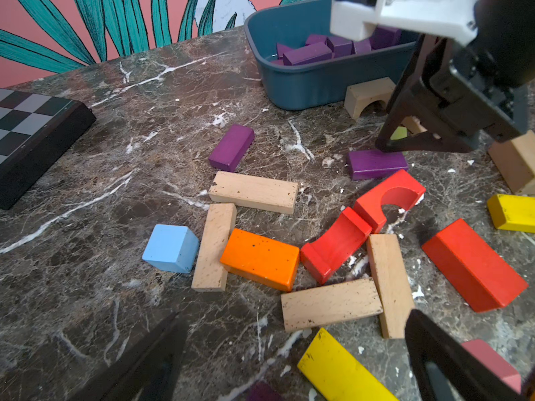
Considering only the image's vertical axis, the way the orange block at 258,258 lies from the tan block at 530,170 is down.
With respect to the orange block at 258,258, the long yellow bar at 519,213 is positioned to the right in the frame.
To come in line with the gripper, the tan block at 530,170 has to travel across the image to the left.
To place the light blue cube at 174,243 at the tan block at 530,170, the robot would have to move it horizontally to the right in the image.
